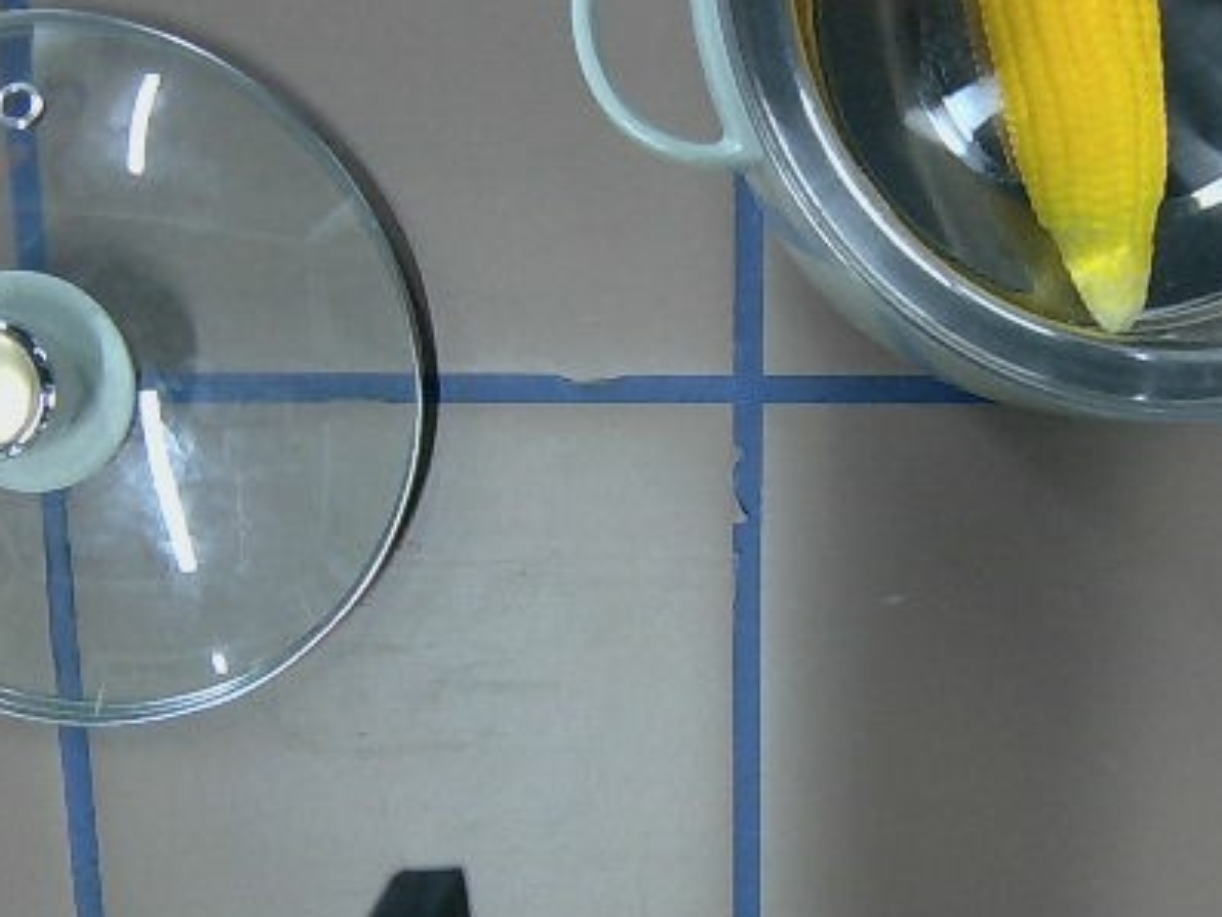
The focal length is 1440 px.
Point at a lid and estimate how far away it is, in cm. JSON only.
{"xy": [100, 407], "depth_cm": 45.5}
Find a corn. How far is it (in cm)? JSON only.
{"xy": [1069, 38], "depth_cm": 37.8}
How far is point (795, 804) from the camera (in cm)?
51.8
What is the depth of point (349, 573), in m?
0.504
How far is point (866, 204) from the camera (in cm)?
35.5
